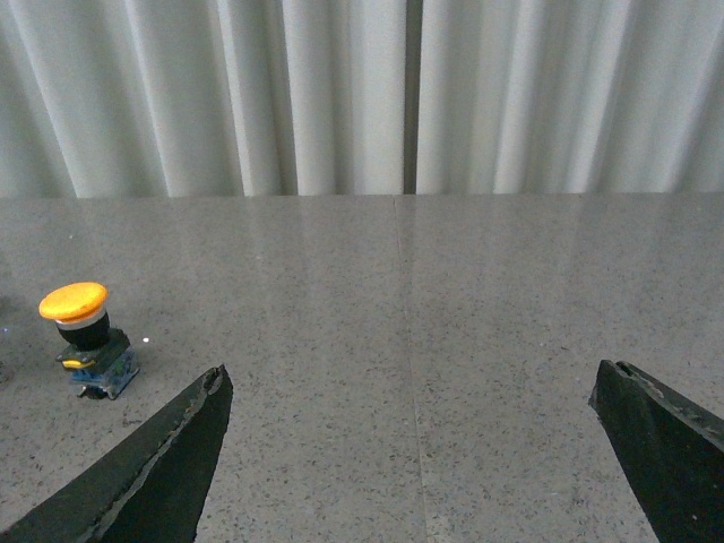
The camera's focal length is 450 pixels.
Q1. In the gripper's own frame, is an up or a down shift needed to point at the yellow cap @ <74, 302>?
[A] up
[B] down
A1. B

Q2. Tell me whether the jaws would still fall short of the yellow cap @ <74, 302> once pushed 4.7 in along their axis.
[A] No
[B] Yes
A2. B

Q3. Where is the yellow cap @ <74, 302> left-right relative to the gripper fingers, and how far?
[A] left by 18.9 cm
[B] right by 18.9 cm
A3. A

